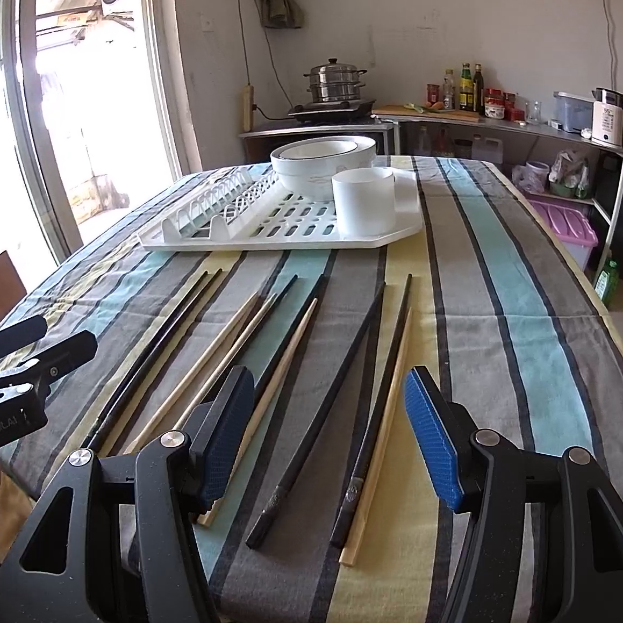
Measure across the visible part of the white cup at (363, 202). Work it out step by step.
Physical span ~ 6.3 cm
Endpoints: (335, 204), (394, 200)
Apparent span = sqrt((394 - 335)**2 + (204 - 200)**2) = 59 px
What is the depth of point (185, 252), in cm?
39.1
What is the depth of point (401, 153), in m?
1.28
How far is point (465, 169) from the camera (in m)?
0.57
